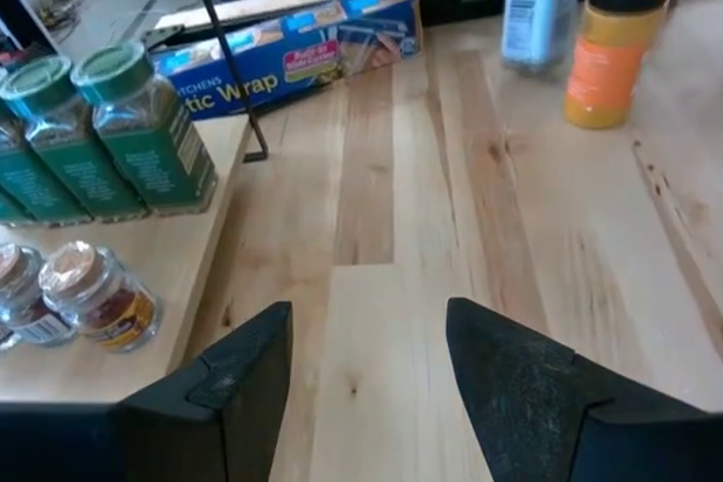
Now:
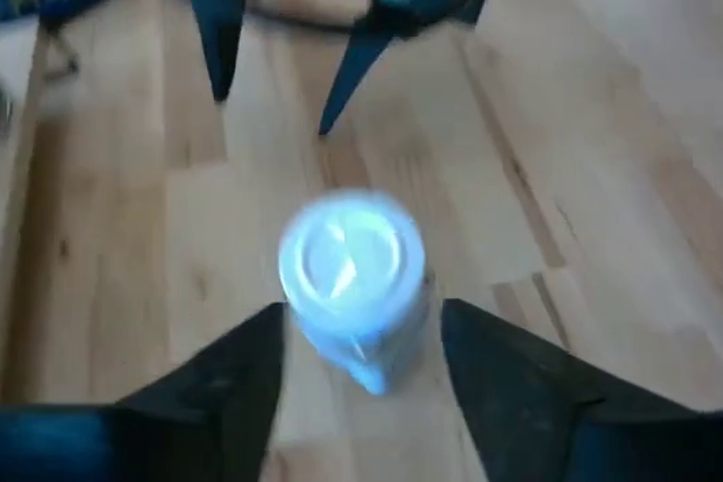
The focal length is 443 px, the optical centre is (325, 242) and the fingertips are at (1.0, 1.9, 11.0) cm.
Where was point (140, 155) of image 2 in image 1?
[311, 245]
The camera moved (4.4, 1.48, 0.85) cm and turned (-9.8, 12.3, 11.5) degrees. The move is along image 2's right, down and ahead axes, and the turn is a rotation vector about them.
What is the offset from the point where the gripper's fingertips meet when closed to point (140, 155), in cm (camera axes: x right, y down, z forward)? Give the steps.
Match in image 1: (311, 245)
Lens distortion: small
With the camera's turn undone = (311, 245) rotated by (9.8, -12.3, -11.5) degrees = (206, 180)
Parallax in x = 206 − 140 = 66 px
Pixels from centre = 206 − 325 = -119 px
Depth = (focal length × move right − pixels from centre × move ahead) / parallax = (443 × 4.4 − (-119) × 0.85) / 66 = (1949.2 − (-101.15)) / 66 = 2050.35 / 66 = 31.1 cm
Right of the camera = (x − centre x) × depth / focal length = (140 − 325) × 31.1 / 443 = -13.0 cm
Down from the camera = (y − centre y) × depth / focal length = (155 − 242) × 31.1 / 443 = -6.1 cm
Offset = (right, down, depth) − fingertips = (-13.0, -6.1, 31.1) − (1.0, 1.9, 11.0) = (-14.0, -8.0, 20.1) cm
Is that point where the fingertips would close? no
